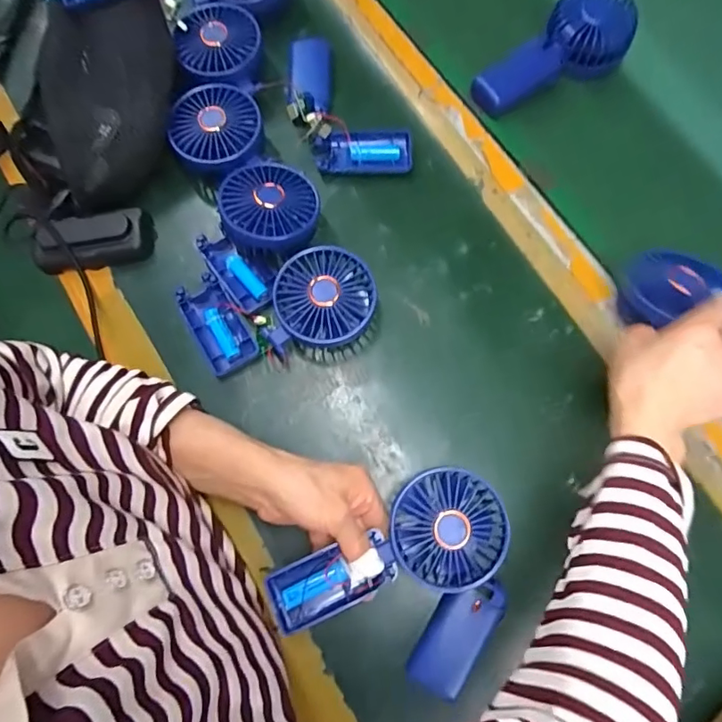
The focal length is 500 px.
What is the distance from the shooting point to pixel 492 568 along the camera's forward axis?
363 millimetres

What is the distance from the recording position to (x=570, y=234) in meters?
0.476

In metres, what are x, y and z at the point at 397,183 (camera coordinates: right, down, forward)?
(0.036, -0.179, 0.498)

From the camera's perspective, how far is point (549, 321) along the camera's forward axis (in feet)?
1.483

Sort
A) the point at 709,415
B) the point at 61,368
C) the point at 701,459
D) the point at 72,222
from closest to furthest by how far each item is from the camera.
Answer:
1. the point at 709,415
2. the point at 61,368
3. the point at 701,459
4. the point at 72,222

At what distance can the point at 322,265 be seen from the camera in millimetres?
434

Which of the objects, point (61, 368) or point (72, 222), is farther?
point (72, 222)

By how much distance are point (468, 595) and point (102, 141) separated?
0.509 m

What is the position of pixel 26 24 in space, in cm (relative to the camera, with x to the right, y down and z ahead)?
(-38.7, -38.9, 57.2)

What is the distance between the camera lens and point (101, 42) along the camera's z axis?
46.4 centimetres

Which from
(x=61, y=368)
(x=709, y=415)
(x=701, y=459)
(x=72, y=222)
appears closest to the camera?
(x=709, y=415)

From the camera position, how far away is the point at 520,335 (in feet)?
1.490

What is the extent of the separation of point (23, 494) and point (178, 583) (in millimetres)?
99

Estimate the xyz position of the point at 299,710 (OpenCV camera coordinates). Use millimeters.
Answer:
(-46, 263, 372)

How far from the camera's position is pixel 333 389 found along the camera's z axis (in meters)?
0.441

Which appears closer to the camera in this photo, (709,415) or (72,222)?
(709,415)

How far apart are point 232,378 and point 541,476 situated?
28.6cm

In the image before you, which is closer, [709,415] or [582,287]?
[709,415]

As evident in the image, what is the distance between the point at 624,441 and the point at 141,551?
0.968ft

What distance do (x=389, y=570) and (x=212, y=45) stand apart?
0.518 m

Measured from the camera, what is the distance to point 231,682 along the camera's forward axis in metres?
0.261

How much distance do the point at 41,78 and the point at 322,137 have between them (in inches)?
10.21

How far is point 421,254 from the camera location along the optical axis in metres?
0.469
